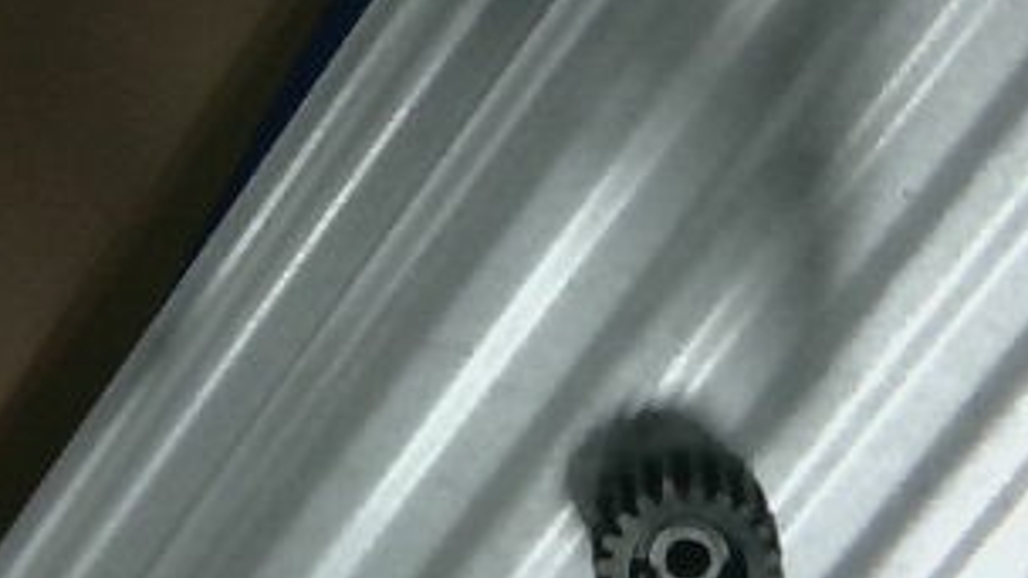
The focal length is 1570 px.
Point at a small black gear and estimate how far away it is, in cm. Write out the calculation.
Pixel: (688, 552)
Opposite edges: (596, 550), (779, 550)
Size in pixels = 779 − 596 = 183 px
True size ≈ 2.1 cm
Distance from the camera = focal length × true size ÷ size in pixels = 1570 × 2.1 ÷ 183 = 18.0 cm
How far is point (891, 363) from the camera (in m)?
0.185
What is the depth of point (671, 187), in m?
0.181
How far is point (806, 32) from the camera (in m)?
0.178
